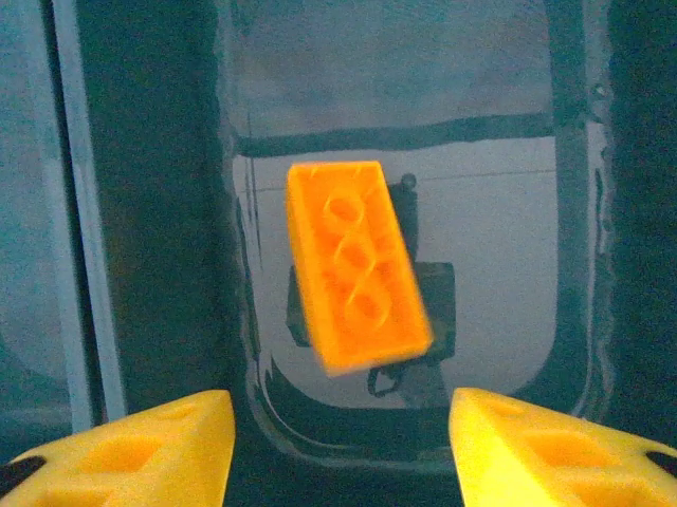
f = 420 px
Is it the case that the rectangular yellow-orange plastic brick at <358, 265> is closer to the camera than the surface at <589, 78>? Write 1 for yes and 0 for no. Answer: 1
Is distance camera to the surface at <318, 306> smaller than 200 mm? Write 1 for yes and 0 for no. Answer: 1
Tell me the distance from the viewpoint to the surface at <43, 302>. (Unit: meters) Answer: 0.171 m from the camera.
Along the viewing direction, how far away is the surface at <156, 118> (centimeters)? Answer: The surface at <156, 118> sits about 12.1 cm away.
